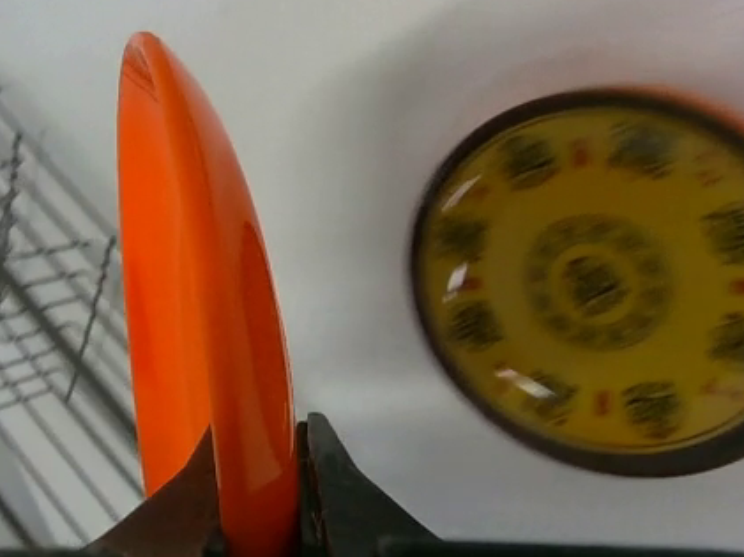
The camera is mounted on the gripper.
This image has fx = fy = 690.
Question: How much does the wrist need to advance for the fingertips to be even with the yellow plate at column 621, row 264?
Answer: 99 mm

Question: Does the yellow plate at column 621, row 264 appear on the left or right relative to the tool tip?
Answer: Right

